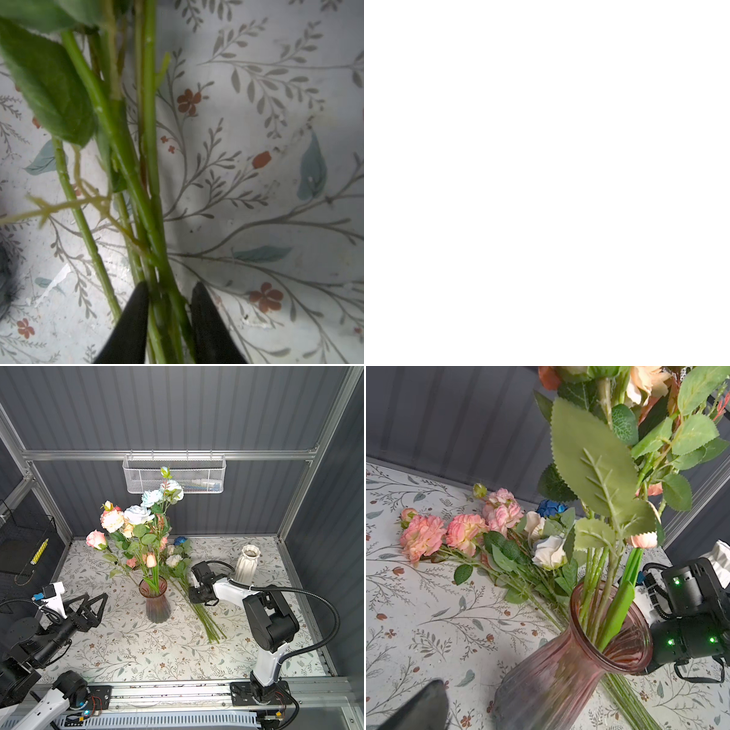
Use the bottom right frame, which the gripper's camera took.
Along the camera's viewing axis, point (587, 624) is 30cm out.
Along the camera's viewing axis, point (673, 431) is 23cm out.
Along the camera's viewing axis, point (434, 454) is 66cm out.
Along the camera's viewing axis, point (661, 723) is 50cm out.
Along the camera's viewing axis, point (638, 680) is 54cm out.
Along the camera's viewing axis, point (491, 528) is 54cm out.
